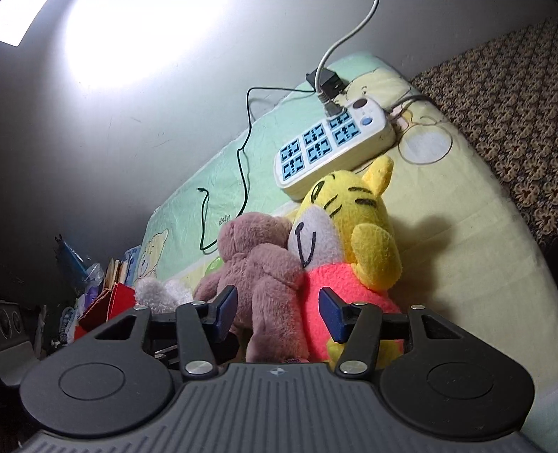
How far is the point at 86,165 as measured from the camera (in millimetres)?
621

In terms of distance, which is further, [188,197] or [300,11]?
[188,197]

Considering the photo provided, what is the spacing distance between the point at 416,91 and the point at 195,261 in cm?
45.6

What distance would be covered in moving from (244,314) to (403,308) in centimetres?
12.9

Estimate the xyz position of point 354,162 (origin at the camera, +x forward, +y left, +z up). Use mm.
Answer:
(299, -89, 76)

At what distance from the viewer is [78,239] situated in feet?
2.822

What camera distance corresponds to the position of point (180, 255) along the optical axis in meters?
0.509

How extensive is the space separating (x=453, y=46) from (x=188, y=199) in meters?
0.770

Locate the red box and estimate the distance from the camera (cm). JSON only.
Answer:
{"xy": [116, 299], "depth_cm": 30.1}

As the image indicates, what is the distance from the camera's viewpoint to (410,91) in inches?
12.20

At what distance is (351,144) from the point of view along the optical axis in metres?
0.286

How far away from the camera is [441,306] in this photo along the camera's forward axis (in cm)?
17.3

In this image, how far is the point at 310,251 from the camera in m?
0.192

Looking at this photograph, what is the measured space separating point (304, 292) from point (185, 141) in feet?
1.859

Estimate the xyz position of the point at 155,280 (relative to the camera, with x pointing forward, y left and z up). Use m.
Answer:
(0.229, 0.118, -0.052)

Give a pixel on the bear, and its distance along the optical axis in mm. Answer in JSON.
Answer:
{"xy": [271, 302], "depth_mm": 171}

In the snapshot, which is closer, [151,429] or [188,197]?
[151,429]

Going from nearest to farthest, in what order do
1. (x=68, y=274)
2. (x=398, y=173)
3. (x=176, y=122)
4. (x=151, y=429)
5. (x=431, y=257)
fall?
(x=151, y=429)
(x=431, y=257)
(x=398, y=173)
(x=176, y=122)
(x=68, y=274)

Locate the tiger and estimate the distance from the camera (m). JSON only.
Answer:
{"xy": [348, 238], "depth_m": 0.171}

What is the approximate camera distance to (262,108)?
22.42 inches
